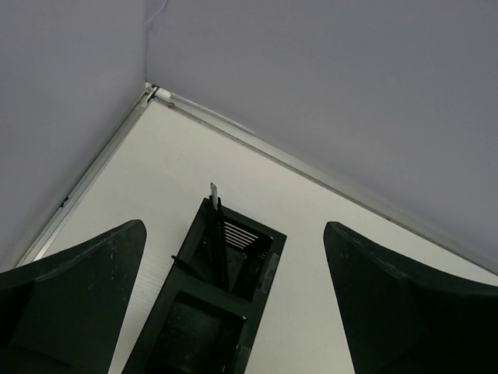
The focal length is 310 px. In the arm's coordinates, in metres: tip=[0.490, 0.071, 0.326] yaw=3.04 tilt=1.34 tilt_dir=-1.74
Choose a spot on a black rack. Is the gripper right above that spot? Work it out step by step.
Black rack: at (264, 269)
Where the gripper would land: (188, 281)
Offset right in the image ≈ 0.081 m
Offset up in the image ≈ 0.017 m
Image right, in the arm's axes = (cos(yaw), sin(yaw)) = (cos(3.04), sin(3.04)) = (-0.995, 0.101)
Image up, in the arm's axes = (-sin(yaw), cos(yaw)) = (-0.101, -0.995)
Move = offset right · image right + offset up · image up = 0.081 · (-0.995, 0.101) + 0.017 · (-0.101, -0.995) = (-0.082, -0.009) m
New position = tip + move = (0.490, 0.071) + (-0.082, -0.009) = (0.408, 0.062) m
Distance to move = √((-0.082)² + (-0.009)²) = 0.082 m
Lined up (within 0.02 m)? 0.082 ≥ 0.02, so no
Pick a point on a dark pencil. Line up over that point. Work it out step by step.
Dark pencil: at (215, 204)
Where the gripper would land: (188, 281)
Offset right in the image ≈ 0.019 m
Offset up in the image ≈ 0.077 m
Image right, in the arm's axes = (cos(yaw), sin(yaw)) = (cos(3.04), sin(3.04)) = (-0.995, 0.101)
Image up, in the arm's axes = (-sin(yaw), cos(yaw)) = (-0.101, -0.995)
Move = offset right · image right + offset up · image up = 0.019 · (-0.995, 0.101) + 0.077 · (-0.101, -0.995) = (-0.027, -0.075) m
New position = tip + move = (0.490, 0.071) + (-0.027, -0.075) = (0.463, -0.004) m
Distance to move = √((-0.027)² + (-0.075)²) = 0.080 m
Lined up before moving (within 0.02 m)? 0.080 ≥ 0.02, so no
